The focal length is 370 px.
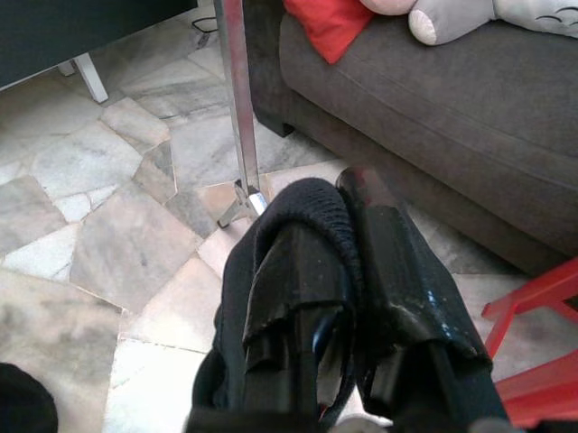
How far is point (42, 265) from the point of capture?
33.79 inches

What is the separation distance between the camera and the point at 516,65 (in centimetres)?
58.2

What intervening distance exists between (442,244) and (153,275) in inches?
27.11

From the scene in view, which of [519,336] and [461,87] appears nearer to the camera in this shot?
[461,87]

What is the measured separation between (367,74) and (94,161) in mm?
818

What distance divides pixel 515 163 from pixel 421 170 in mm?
186

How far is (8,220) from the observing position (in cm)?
93.8

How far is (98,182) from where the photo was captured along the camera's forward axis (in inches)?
39.88

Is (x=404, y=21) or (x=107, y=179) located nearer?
(x=404, y=21)

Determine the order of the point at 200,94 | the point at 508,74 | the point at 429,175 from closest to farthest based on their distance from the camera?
1. the point at 508,74
2. the point at 429,175
3. the point at 200,94

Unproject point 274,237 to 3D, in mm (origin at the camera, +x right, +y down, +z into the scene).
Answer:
(-3, 6, 72)

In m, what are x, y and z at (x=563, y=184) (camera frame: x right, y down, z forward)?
(0.411, -0.036, 0.551)

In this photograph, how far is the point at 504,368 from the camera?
0.719m

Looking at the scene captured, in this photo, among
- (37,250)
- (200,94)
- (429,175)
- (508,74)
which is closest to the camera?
(508,74)

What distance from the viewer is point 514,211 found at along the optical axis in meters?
0.637

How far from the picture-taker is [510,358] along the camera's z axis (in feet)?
2.394

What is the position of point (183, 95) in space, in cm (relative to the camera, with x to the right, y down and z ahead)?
(-36.3, -38.6, 124.5)

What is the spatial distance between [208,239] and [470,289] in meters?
0.620

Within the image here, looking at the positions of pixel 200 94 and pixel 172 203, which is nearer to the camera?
pixel 172 203

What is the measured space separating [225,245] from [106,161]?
475 mm

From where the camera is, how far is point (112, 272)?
0.844 m

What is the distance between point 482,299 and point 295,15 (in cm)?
70.7

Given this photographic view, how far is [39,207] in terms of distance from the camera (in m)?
0.961
